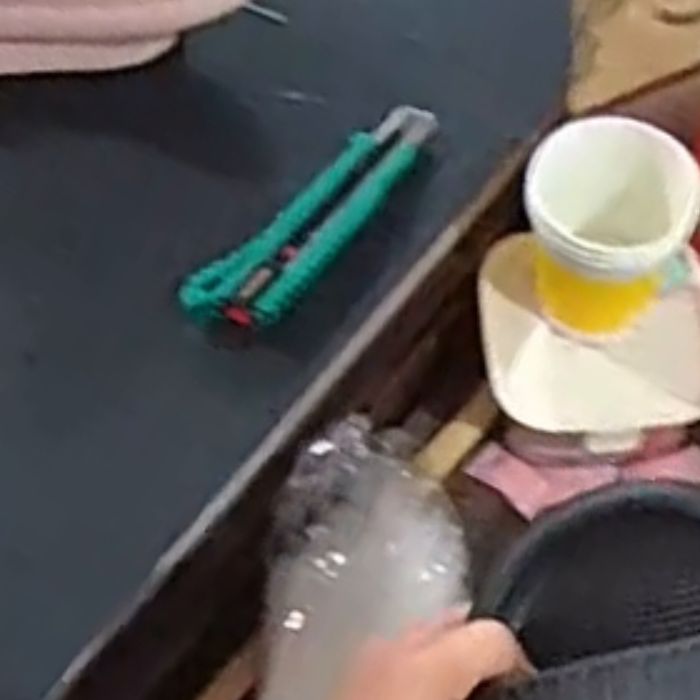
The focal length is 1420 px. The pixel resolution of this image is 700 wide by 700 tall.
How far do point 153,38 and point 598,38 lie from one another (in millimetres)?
225

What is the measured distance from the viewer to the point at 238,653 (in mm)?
671

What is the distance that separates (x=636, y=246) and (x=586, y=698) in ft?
0.940

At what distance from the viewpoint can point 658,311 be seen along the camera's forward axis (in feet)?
2.248

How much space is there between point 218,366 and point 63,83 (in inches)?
8.51

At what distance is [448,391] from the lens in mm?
757

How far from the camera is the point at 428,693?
1.289 ft

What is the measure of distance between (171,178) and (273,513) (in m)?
0.284

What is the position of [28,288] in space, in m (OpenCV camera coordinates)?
(-0.191, -0.037, 0.841)

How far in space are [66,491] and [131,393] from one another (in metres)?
0.073

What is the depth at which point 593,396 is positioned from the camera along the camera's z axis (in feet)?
2.223

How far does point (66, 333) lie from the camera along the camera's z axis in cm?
86.3

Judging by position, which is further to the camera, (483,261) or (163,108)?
(163,108)

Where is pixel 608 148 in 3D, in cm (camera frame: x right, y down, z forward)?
(11.4, -8.9, 61.9)

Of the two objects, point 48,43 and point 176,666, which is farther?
point 48,43

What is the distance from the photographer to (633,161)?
621 millimetres

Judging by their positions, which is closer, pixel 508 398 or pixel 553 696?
pixel 553 696

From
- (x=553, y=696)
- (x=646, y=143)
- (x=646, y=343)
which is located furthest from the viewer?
(x=646, y=343)

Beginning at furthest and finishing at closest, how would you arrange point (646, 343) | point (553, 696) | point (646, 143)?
point (646, 343)
point (646, 143)
point (553, 696)

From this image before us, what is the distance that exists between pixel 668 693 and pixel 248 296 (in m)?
0.322

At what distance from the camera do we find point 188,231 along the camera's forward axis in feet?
2.898

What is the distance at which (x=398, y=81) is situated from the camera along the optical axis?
0.919 m

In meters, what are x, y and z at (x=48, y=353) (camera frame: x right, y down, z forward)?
(-0.183, 0.002, 0.863)
